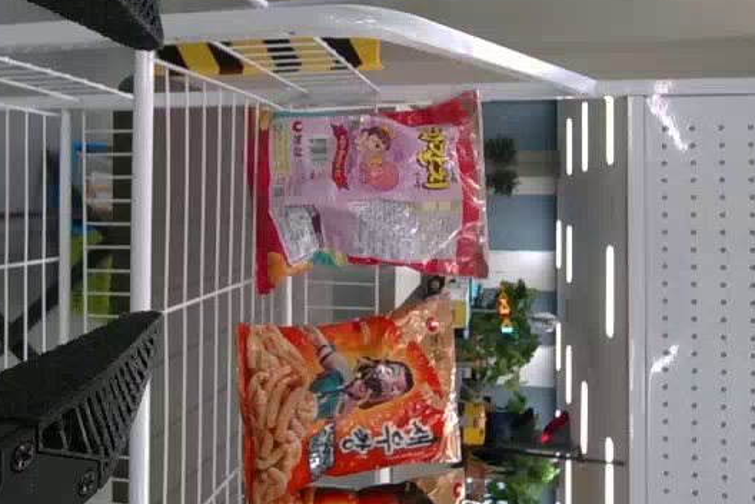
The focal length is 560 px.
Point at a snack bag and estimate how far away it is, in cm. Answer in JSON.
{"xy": [355, 395], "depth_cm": 50.5}
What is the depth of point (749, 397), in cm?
50.5
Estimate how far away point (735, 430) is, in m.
0.507
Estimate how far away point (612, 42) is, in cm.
149.0
